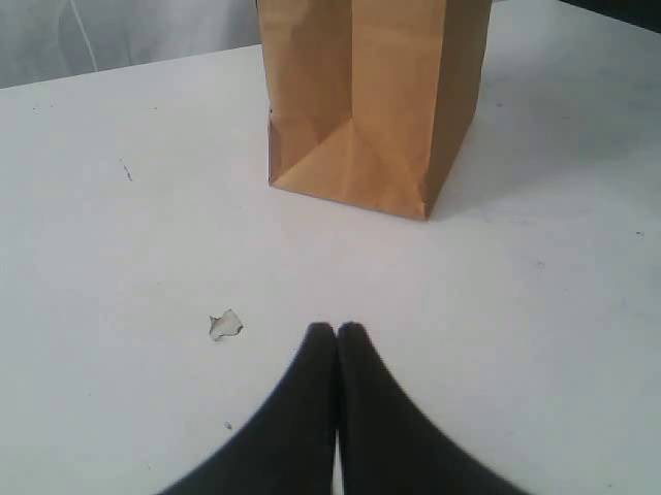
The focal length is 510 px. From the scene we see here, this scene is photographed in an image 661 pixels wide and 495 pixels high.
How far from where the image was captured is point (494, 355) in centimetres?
29.8

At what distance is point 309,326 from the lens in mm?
312

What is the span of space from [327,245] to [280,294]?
0.185ft

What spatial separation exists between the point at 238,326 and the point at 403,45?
0.666 feet

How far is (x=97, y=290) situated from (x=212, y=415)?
0.129 meters

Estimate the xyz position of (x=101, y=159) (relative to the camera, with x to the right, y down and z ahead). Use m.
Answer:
(-0.205, -0.059, 0.463)

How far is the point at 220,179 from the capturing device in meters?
0.438

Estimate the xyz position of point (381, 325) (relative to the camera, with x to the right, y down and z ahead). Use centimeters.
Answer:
(3.3, 6.3, 31.6)

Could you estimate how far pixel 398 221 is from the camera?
0.393 meters

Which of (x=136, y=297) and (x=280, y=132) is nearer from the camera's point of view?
(x=136, y=297)

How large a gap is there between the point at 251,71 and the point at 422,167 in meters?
0.321

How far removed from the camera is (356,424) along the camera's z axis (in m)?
0.077

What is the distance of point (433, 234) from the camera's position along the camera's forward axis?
381 mm

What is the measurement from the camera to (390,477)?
0.203 ft

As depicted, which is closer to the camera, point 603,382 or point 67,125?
point 603,382

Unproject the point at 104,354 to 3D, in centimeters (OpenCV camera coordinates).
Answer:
(-13.2, 7.7, 30.3)

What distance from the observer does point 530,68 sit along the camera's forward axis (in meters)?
0.598

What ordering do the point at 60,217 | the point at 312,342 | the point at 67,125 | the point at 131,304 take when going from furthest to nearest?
the point at 67,125 > the point at 60,217 > the point at 131,304 > the point at 312,342

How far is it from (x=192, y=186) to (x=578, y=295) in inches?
11.97

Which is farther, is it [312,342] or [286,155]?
[286,155]

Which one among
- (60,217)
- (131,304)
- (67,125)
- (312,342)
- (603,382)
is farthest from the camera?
(67,125)

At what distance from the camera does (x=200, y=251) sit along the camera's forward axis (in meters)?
0.369

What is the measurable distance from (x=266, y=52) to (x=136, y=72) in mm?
301
